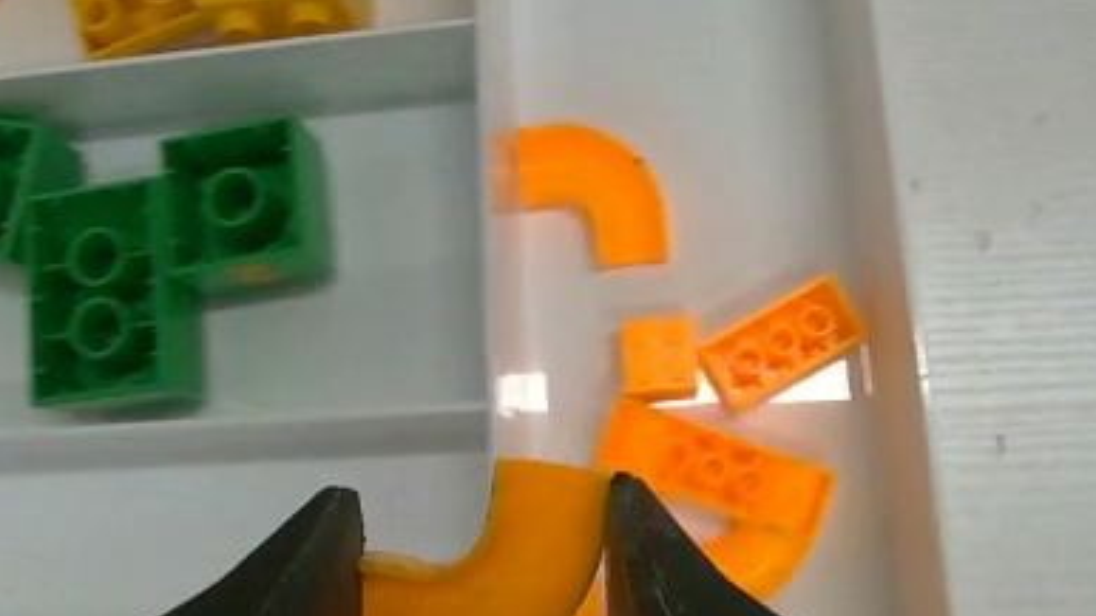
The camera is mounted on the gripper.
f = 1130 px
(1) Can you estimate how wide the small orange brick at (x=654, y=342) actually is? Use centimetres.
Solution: 1.5 cm, roughly.
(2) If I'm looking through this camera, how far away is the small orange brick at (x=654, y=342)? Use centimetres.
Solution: Around 23.7 cm.
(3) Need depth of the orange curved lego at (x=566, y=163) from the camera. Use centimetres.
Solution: Somewhere near 24.8 cm.
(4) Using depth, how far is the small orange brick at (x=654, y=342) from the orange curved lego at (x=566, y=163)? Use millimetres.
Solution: 45 mm or so.
